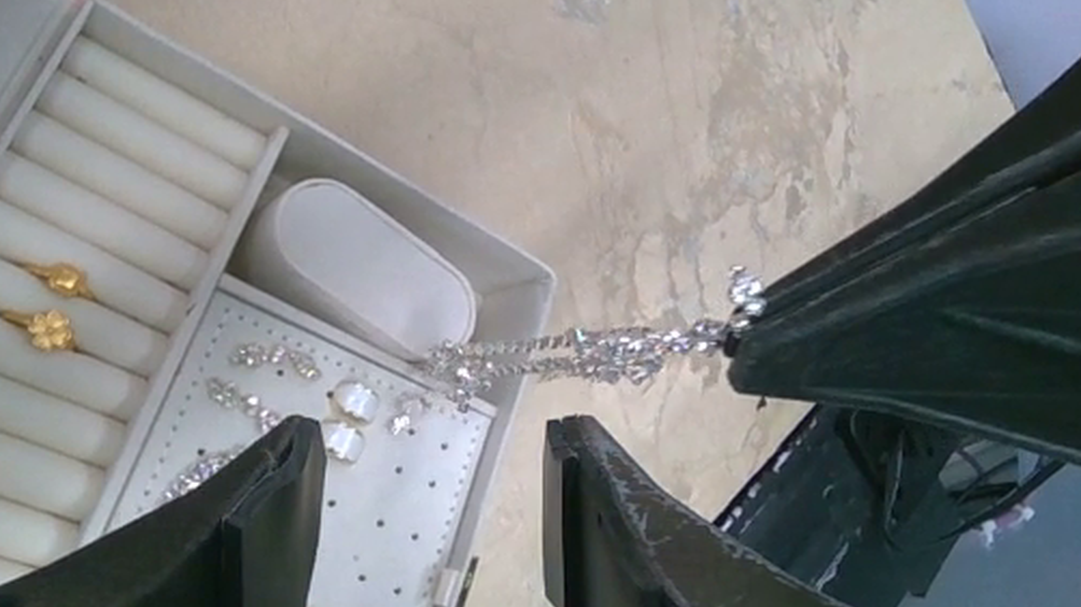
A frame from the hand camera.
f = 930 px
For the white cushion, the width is 3 centimeters.
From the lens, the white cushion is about 27 centimeters away.
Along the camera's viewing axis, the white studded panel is 28 centimeters out.
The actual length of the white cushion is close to 7 centimeters.
